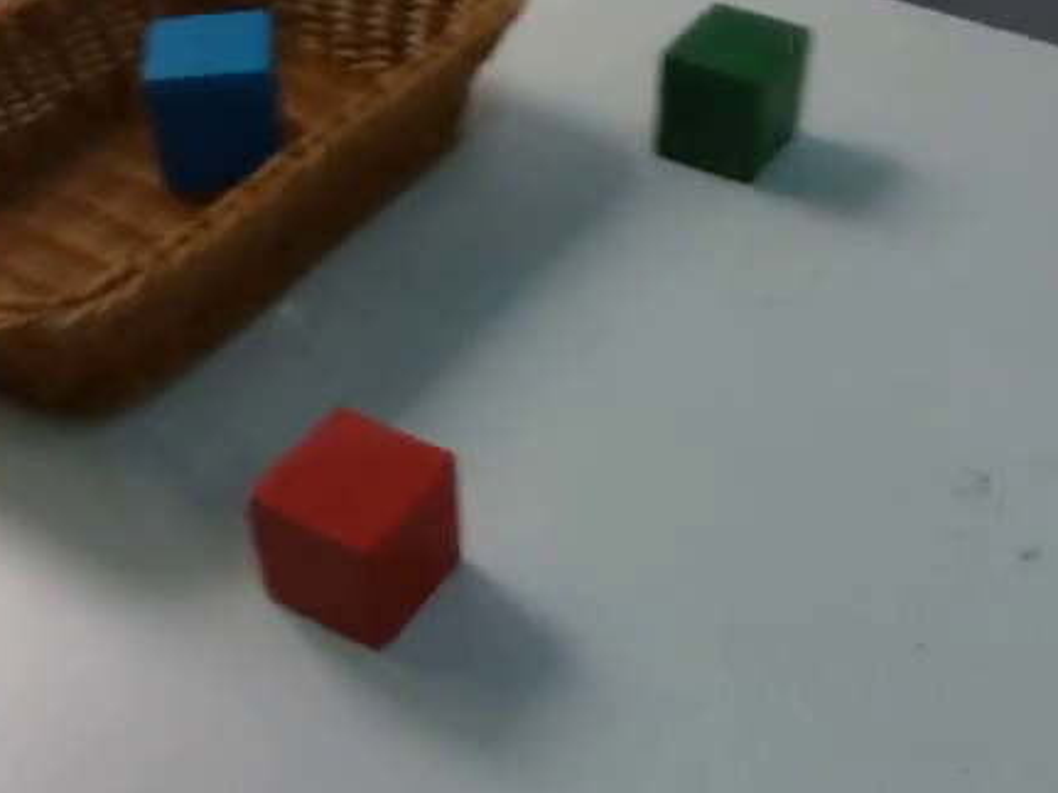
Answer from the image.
The real width of the red cube at x=357, y=511 is roughly 72 mm.
The real-world width of the green cube at x=735, y=69 is close to 66 mm.
The real-world distance between the red cube at x=357, y=511 and the green cube at x=735, y=69 is approximately 296 mm.
Depth-wise, of the red cube at x=357, y=511 and the green cube at x=735, y=69, the nearer is the red cube.
